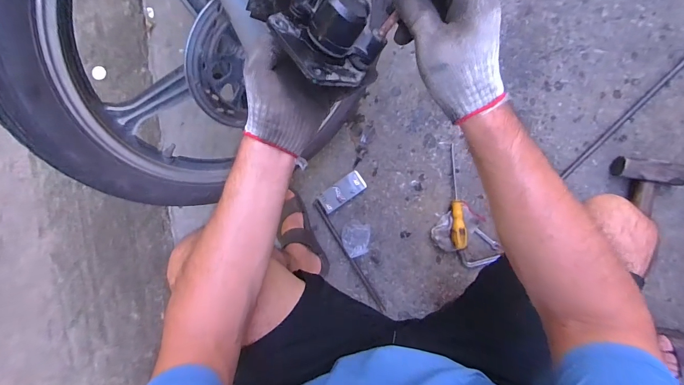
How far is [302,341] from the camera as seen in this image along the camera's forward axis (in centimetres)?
48.3

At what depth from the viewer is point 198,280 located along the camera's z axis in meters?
0.321

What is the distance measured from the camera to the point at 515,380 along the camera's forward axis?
0.469 meters

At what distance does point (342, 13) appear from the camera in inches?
10.96

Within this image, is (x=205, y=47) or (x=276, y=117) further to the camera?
(x=205, y=47)

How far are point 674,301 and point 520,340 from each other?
590 millimetres

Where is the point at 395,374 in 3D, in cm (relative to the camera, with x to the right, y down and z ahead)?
(6.6, 22.3, 39.0)

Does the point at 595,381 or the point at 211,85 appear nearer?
the point at 595,381

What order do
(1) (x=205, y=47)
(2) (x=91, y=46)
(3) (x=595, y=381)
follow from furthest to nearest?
1. (2) (x=91, y=46)
2. (1) (x=205, y=47)
3. (3) (x=595, y=381)

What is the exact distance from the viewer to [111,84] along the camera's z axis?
0.970 metres

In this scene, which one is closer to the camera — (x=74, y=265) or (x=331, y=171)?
(x=331, y=171)

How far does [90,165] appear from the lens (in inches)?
17.01

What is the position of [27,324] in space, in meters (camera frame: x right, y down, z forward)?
(-1.013, 0.424, 1.023)

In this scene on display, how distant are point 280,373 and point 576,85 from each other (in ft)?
2.832

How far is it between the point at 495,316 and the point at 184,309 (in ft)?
1.504

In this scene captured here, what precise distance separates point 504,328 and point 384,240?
15.13 inches

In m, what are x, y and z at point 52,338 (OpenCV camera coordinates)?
(-0.934, 0.472, 1.024)

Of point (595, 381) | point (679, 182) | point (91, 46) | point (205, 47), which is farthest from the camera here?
point (91, 46)

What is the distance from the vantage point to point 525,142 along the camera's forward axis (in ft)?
0.909

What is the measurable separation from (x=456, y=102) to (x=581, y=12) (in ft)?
2.408

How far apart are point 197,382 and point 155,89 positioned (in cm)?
38.3

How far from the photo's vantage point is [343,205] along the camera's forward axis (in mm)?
857

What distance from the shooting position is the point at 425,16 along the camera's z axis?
10.38 inches
